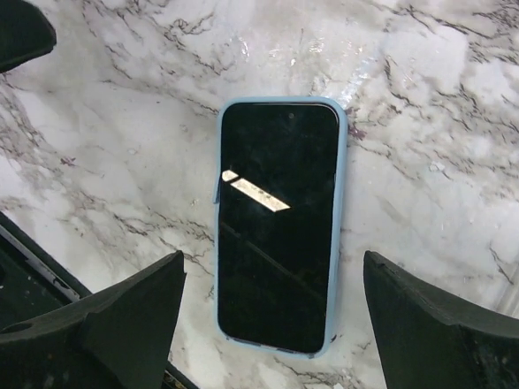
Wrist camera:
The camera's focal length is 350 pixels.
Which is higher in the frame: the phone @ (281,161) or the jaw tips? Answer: the phone @ (281,161)
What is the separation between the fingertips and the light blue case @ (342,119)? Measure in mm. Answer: around 85 mm
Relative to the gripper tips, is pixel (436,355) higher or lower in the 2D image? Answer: lower
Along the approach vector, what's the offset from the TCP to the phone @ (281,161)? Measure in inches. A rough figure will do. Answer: around 3 in
